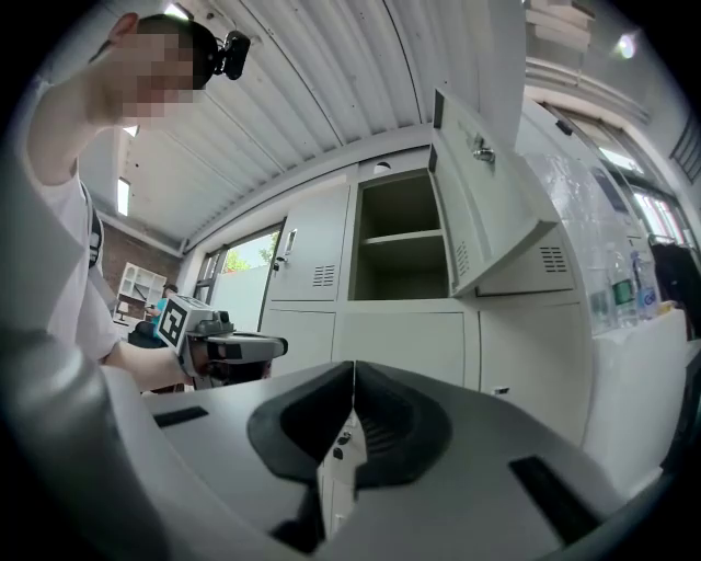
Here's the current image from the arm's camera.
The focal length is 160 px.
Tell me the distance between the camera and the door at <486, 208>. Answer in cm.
19
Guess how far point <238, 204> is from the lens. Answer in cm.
193
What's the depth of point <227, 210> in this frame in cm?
208
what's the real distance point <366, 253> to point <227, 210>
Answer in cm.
269
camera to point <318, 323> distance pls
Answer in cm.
42
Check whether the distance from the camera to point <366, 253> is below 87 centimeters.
yes
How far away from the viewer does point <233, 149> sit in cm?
124
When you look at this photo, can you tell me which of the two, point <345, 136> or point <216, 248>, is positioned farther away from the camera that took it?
point <216, 248>
